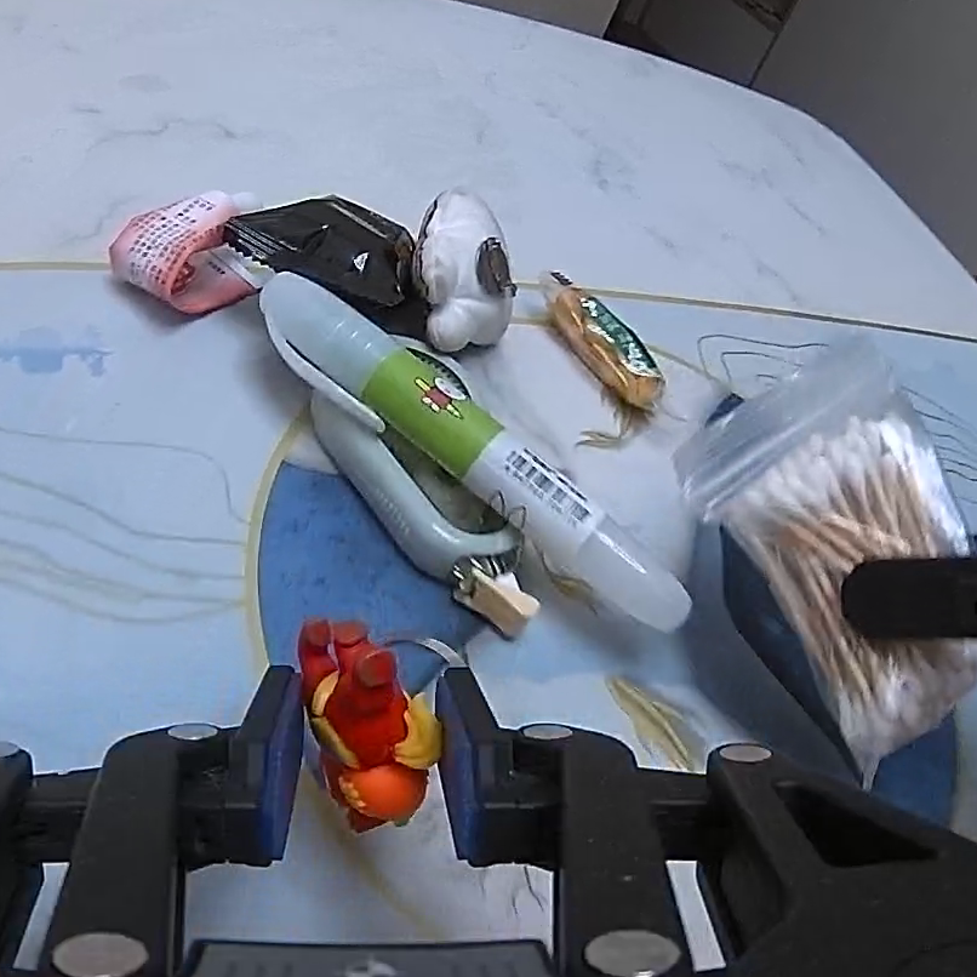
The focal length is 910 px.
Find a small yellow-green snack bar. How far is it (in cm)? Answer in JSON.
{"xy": [603, 338], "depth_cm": 30.7}
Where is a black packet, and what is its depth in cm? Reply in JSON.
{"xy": [330, 247], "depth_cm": 25.7}
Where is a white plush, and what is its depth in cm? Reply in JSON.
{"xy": [466, 266], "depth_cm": 27.2}
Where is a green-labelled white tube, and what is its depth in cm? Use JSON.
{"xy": [463, 447], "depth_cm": 22.5}
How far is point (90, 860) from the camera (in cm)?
7.3
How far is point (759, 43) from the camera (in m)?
2.328
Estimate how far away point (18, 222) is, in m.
0.283
